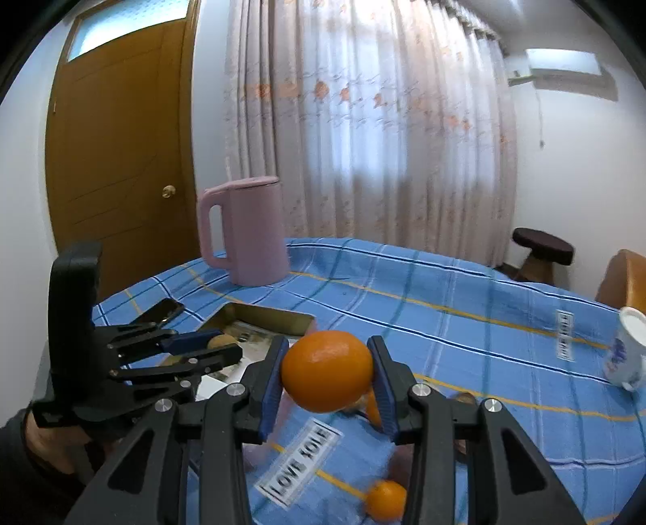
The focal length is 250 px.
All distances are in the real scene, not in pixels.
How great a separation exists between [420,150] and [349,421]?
1.46 meters

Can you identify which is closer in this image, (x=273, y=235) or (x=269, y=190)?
(x=269, y=190)

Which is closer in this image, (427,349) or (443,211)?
(427,349)

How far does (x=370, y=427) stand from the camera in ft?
0.69

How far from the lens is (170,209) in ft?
3.08

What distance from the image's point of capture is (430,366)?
10.92 inches

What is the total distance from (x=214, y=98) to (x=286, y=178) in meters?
0.52

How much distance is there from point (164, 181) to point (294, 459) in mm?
1148

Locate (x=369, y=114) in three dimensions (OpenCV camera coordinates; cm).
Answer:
(22.5, -85.1, 107.3)

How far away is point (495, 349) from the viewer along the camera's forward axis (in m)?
0.28

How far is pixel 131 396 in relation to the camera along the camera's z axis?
96 millimetres

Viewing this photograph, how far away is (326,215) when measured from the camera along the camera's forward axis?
1.15m

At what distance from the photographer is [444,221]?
5.011ft

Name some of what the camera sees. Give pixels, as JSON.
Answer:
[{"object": "white mug", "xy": [626, 349]}, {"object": "stool", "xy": [541, 250]}]

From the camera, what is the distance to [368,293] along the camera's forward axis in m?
0.44

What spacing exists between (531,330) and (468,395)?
20.3cm

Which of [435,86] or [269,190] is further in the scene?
[435,86]

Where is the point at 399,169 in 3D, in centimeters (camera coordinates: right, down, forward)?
(42.2, -61.9, 127.8)
